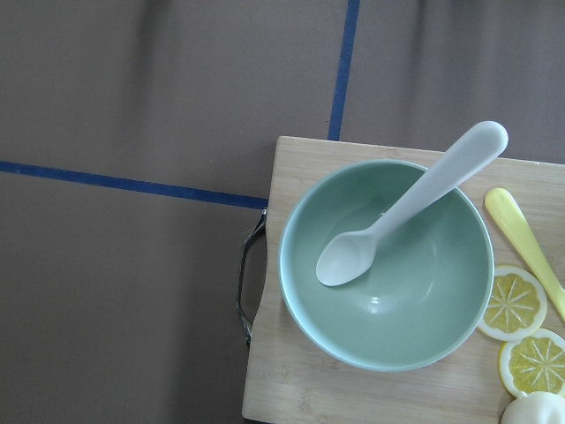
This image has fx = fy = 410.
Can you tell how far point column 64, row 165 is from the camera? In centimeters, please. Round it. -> about 38 centimeters
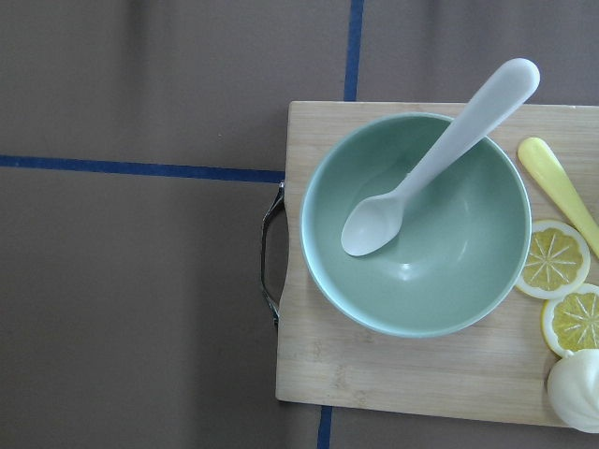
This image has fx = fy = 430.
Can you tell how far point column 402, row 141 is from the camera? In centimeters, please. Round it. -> about 28 centimeters
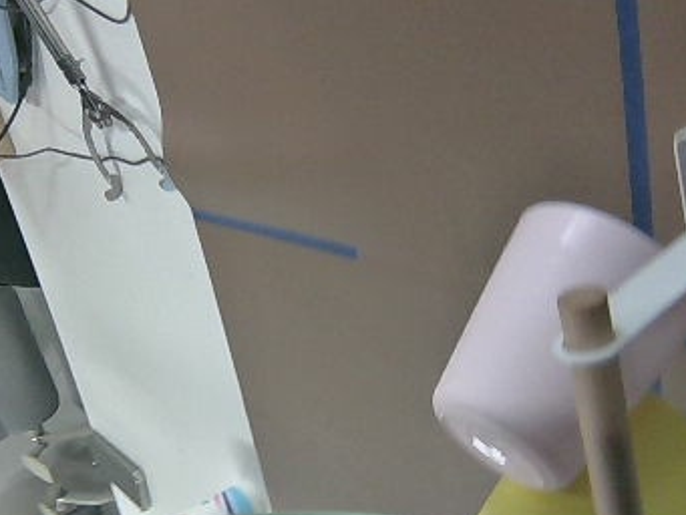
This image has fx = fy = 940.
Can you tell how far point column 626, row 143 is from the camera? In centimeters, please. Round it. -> about 43 centimeters
